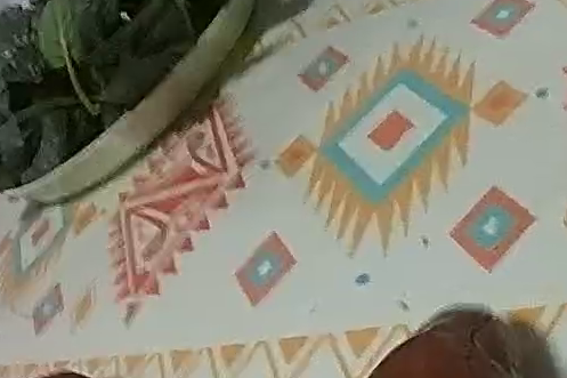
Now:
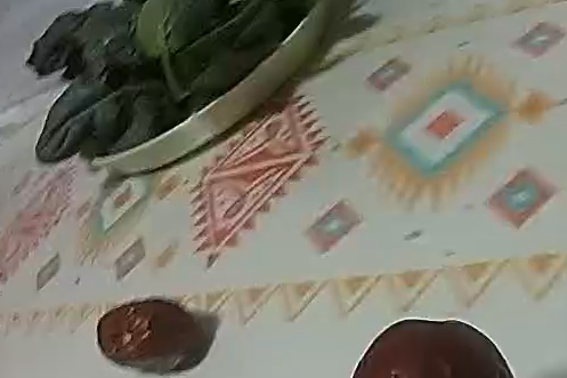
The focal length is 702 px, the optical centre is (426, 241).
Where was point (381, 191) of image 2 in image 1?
[320, 221]
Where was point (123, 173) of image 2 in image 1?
[40, 201]
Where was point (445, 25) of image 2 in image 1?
[388, 4]
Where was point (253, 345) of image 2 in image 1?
out of view
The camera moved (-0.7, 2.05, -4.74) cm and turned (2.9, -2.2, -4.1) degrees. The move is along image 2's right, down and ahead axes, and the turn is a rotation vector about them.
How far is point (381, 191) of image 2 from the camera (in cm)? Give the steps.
In image 1: (320, 221)
Lens distortion: small
Without the rotation = (320, 221) rotated by (-2.9, 2.2, 4.1) degrees = (348, 250)
Disparity in y = 250 - 191 = 59 px
Pixels from centre = 250 - 241 = 9 px
Depth = (focal length * move down - pixels from centre * move ahead) / disparity = (702 * 2.05 - 9 * (-4.74)) / 59 = (1439.1 - (-42.66)) / 59 = 1481.76 / 59 = 25.1 cm
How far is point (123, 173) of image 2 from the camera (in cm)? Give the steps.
In image 1: (40, 201)
Lens distortion: too large to triangulate
Depth by eye ~ 35.1 cm
